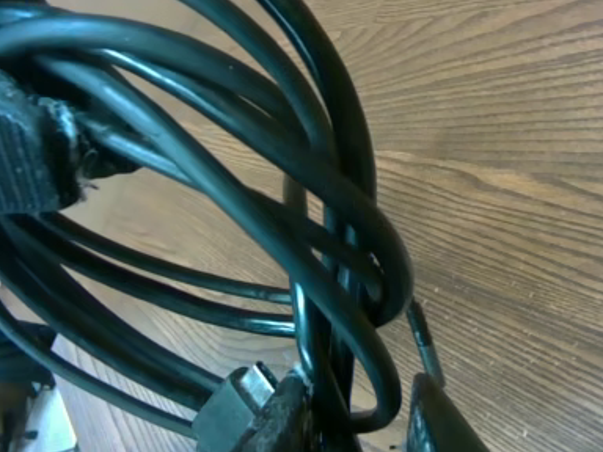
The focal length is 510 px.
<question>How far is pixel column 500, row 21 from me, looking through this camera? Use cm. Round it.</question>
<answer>Roughly 34 cm.</answer>
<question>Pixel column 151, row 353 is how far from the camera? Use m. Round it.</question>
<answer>Roughly 0.12 m from the viewpoint.</answer>
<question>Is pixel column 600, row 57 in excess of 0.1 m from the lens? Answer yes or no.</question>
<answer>Yes</answer>
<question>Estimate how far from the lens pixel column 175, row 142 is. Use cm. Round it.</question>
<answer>7 cm from the camera.</answer>
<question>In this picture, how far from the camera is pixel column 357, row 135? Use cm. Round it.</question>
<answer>8 cm or so.</answer>
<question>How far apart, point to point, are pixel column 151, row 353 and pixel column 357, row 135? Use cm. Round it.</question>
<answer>Around 7 cm, point to point.</answer>
